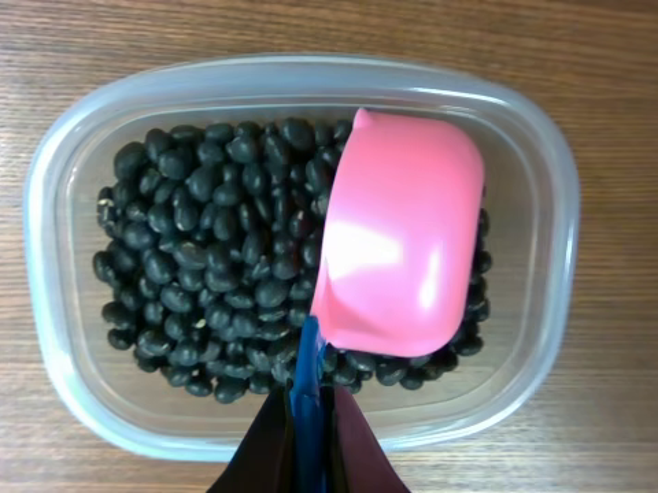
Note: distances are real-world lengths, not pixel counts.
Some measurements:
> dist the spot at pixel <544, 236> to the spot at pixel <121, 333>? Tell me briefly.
Roughly 0.141 meters.
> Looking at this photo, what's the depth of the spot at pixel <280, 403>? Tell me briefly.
0.081 meters.
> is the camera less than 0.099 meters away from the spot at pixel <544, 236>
No.
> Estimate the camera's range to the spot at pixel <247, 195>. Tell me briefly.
About 0.143 meters.
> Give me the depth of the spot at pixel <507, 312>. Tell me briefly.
Around 0.223 meters.
